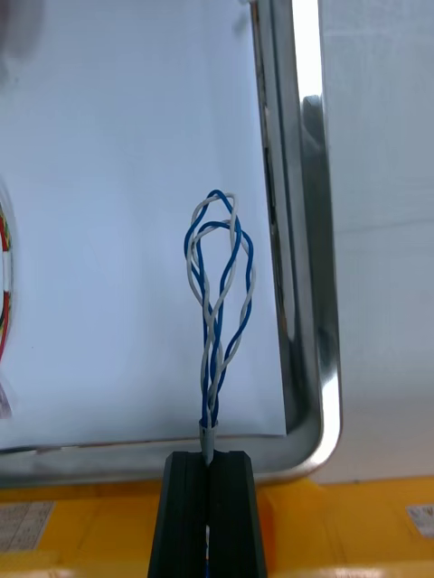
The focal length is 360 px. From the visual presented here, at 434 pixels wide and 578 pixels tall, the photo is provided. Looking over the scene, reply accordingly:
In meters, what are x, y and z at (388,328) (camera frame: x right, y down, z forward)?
(0.103, 0.023, 0.204)

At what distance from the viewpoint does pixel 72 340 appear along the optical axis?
8.50 inches

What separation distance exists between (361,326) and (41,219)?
0.192m

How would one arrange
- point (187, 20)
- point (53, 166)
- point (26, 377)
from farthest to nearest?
point (26, 377)
point (53, 166)
point (187, 20)

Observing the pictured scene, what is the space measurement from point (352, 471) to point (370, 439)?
2.7 cm

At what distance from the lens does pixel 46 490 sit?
215mm

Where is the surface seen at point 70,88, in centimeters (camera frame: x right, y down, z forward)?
(-7.1, -10.3, 18.2)

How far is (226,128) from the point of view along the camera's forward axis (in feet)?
0.598

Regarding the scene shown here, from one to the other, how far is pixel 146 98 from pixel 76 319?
0.421 ft

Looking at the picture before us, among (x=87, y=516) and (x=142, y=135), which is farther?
(x=87, y=516)

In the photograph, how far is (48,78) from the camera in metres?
0.181

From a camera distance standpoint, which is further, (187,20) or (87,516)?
(87,516)

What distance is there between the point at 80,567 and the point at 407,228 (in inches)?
9.48

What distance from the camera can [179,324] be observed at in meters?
0.209

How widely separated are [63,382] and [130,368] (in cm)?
4.5

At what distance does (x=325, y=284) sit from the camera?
17.0 cm

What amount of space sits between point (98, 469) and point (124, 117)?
0.644ft

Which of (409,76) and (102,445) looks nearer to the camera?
(409,76)

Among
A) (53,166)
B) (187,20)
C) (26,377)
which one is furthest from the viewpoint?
(26,377)

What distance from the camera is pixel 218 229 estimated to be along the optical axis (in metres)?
0.195

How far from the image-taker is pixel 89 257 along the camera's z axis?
0.666 feet

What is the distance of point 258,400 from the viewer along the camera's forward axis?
21.7 centimetres

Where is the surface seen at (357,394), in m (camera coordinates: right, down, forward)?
(0.090, 0.064, 0.216)
